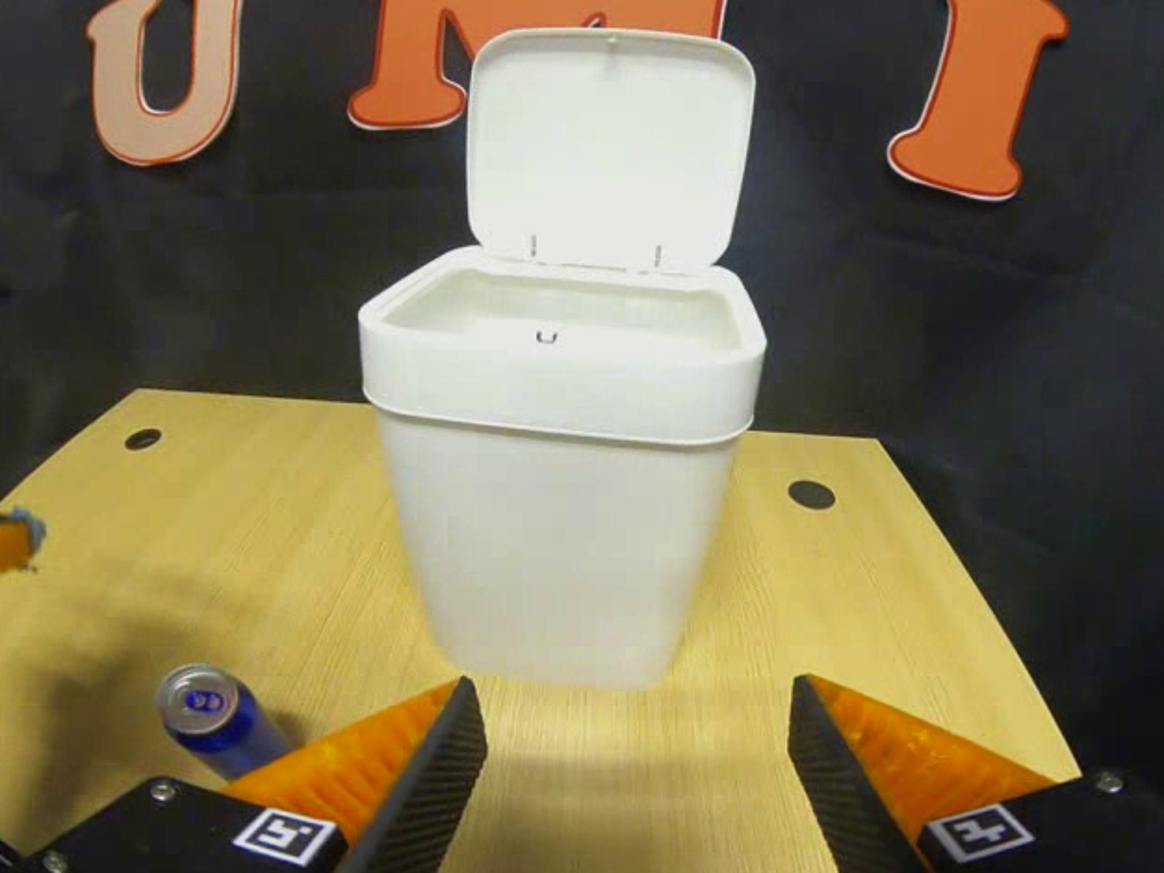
- Is the lid at pixel (604, 104) or is the can at pixel (218, 723) the farther one from the camera?
- the lid
- 0.08 meters wide hole, the white bin at pixel (563, 346) pass or not
(Y/N)
- N
- Estimate how far from the lens the white bin at pixel (563, 346) is.
- 0.234 meters
